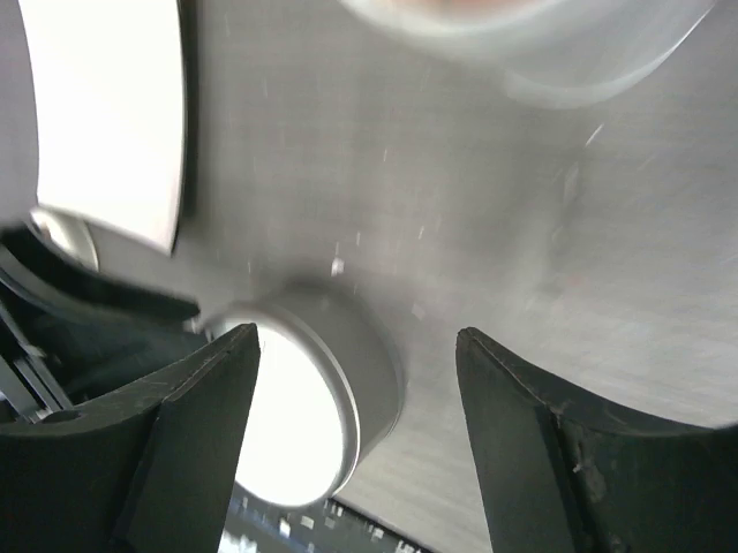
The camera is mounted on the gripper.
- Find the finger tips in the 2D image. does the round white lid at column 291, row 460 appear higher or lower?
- The round white lid at column 291, row 460 is lower in the 2D image.
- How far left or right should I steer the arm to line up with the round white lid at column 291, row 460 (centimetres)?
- The horizontal offset in the image from the tool tip to the round white lid at column 291, row 460 is 4.1 centimetres left.
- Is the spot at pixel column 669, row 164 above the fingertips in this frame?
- Yes.
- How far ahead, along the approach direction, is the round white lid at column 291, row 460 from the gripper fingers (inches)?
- Counting only the direction the gripper points, the round white lid at column 291, row 460 is ahead of the jaw tips by 0.4 inches.
